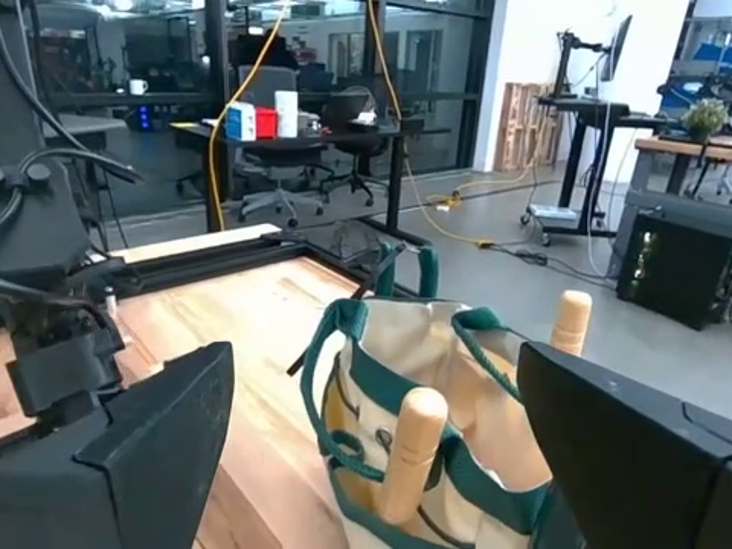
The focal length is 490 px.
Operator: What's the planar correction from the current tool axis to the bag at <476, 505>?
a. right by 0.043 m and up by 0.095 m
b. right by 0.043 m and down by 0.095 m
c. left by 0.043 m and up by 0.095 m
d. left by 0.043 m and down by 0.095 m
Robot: b
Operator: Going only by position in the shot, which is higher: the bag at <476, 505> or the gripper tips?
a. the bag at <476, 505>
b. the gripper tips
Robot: b
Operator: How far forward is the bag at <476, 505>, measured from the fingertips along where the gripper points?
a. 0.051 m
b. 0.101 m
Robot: a
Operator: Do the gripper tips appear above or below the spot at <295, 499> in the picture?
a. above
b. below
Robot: a
